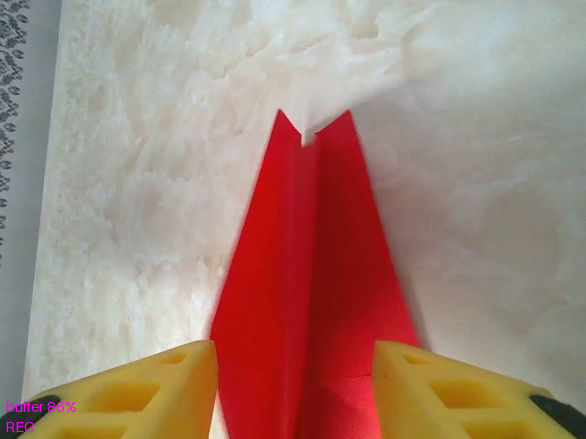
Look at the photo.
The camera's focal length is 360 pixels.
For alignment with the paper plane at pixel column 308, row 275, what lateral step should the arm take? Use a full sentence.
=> The side offset from the fingertips to the paper plane at pixel column 308, row 275 works out to 0.6 cm to the right.
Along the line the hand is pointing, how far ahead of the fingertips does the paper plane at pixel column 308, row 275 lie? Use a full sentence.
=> The remaining forward travel before the fingers are even with the paper plane at pixel column 308, row 275 is 5.7 cm.
